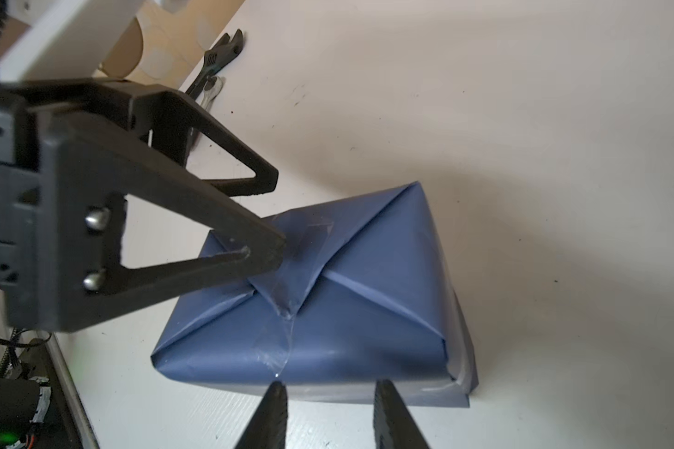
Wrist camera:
Report the horizontal and vertical correction that brings the gripper in line with the paper at (x=356, y=329).
Slide 11 millimetres to the right and 1 millimetre up.

How far in front of the end effector tip, along its axis, is the paper at (x=356, y=329)?
The paper at (x=356, y=329) is 25 millimetres ahead.

